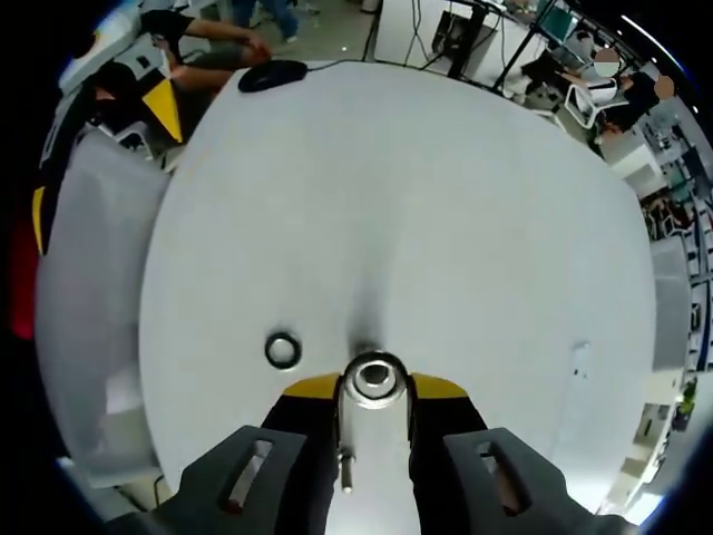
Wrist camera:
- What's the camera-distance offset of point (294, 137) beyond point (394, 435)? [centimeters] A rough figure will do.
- roughly 5 centimetres
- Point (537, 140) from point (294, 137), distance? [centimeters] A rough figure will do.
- roughly 40 centimetres
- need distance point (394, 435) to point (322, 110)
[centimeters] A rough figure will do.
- roughly 38 centimetres
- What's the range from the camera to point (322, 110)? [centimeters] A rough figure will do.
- roughly 25 centimetres
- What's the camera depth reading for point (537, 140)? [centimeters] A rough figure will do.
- roughly 29 centimetres
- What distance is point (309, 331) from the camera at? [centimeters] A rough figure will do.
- roughly 20 centimetres
